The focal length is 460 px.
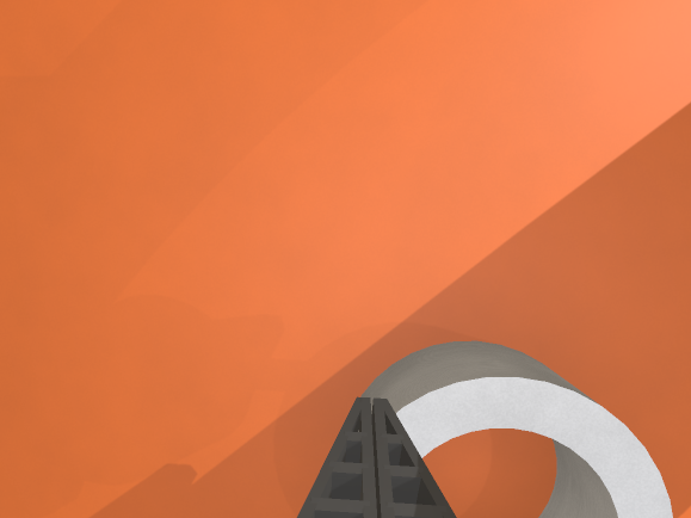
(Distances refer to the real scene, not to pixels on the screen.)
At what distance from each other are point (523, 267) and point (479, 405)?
0.07 meters

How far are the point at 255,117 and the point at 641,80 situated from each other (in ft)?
0.52

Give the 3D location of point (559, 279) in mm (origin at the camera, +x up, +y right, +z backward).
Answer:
(-9, 89, -195)

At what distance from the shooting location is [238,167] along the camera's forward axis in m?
0.20

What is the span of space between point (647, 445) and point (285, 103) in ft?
0.69

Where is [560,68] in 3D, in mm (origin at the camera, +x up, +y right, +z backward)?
(78, 87, -190)

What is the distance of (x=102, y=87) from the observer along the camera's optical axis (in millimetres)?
195

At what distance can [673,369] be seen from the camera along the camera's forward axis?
196mm

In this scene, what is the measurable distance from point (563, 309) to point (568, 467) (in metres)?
0.06

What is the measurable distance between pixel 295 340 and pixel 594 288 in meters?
0.13

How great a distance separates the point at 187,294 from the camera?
20.0 centimetres

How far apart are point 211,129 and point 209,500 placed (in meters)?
0.16

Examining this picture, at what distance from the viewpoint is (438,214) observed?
0.639 feet

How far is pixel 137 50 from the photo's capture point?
0.634 ft

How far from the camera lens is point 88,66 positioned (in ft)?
0.64

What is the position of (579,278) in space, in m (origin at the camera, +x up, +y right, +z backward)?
(-0.008, 0.098, -0.195)

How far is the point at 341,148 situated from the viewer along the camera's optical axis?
194 mm

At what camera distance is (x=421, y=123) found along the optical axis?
0.19m
